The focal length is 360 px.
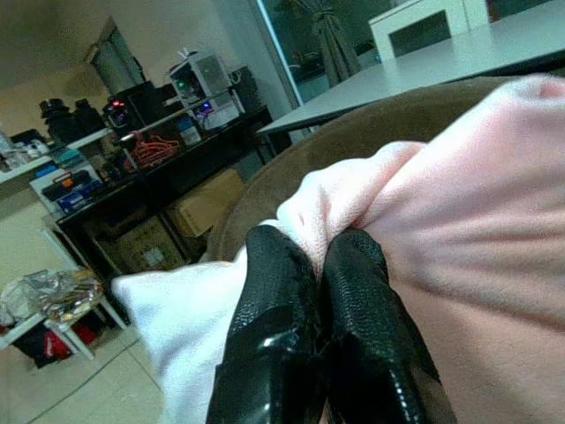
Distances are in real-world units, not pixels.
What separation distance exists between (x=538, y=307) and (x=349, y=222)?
1.89 inches

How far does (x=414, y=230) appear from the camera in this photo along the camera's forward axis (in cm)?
9.9

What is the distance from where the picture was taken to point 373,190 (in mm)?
102

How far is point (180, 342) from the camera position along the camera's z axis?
0.363 feet

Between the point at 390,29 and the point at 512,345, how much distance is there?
147.1 cm

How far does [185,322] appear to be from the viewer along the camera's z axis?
0.366 feet

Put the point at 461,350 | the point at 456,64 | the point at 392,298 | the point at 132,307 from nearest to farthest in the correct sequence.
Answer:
the point at 392,298
the point at 461,350
the point at 132,307
the point at 456,64

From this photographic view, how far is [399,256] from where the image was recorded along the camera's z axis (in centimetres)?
10.1

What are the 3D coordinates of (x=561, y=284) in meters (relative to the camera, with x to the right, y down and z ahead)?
(0.065, 0.018, 0.083)

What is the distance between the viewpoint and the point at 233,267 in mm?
116

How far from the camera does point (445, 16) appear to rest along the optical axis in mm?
1178

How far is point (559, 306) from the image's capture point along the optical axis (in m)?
0.082

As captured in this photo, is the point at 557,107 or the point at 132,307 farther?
the point at 132,307

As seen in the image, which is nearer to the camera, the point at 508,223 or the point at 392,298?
the point at 392,298

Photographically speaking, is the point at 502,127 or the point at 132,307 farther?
the point at 132,307

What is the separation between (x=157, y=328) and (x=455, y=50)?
3.518ft

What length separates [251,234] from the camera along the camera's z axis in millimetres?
90

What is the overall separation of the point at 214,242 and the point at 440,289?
2.552ft

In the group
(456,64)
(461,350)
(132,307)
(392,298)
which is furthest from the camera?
(456,64)

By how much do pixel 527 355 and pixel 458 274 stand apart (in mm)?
22

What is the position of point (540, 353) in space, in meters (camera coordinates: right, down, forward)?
(0.059, 0.033, 0.082)

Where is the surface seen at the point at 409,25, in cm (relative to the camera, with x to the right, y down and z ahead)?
(45.7, -65.4, 127.5)

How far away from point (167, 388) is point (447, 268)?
0.290 feet
